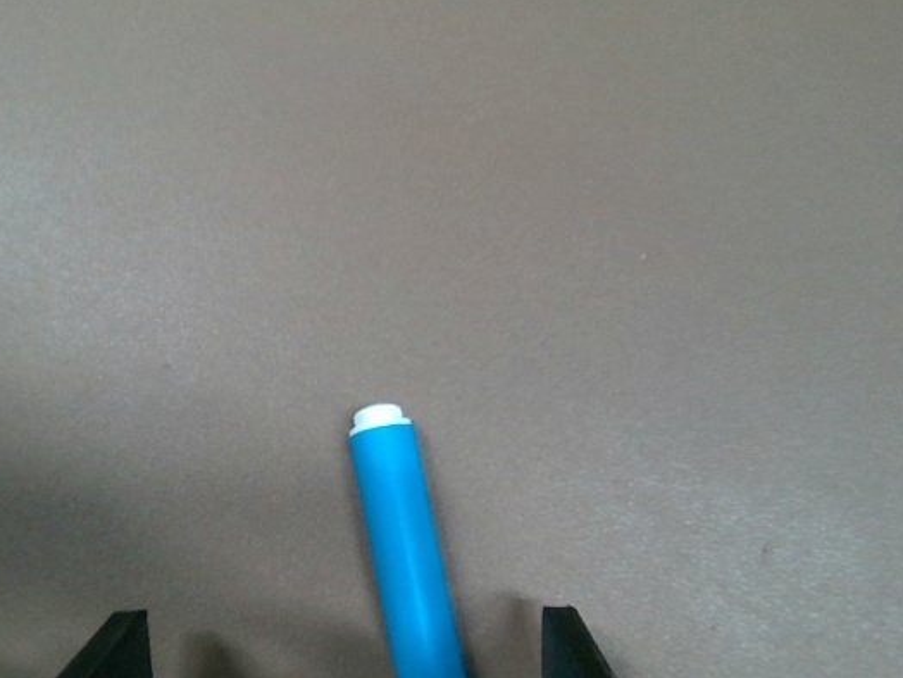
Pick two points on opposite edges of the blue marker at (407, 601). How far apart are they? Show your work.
Real size ≈ 1.5 cm
Edges: (384, 606), (448, 593)
Size in pixels = √((448 − 384)² + (606 − 593)²) = 65 px
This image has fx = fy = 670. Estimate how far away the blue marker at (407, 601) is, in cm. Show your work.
Depth = focal length × real size / size in pixels = 670 × 1.5 / 65 = 15.5 cm
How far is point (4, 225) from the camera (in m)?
0.188
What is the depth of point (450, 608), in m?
0.153
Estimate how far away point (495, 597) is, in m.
0.159
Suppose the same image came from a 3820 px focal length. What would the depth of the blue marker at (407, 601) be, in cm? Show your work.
Depth = focal length × real size / size in pixels = 3820 × 1.5 / 65 = 88.2 cm
